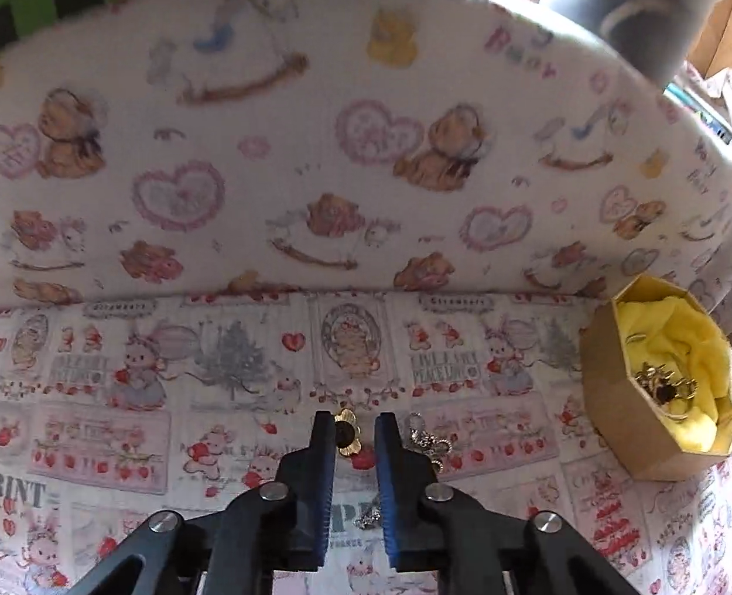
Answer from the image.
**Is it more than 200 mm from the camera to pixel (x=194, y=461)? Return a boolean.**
False

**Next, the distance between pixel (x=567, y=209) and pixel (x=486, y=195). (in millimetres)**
47 mm.

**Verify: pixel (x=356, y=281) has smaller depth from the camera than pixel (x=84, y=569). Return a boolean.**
False

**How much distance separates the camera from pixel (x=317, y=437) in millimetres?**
103 mm.

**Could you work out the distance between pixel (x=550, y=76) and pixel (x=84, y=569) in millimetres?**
246 mm.

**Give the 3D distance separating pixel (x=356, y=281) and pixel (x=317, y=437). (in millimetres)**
86 mm.

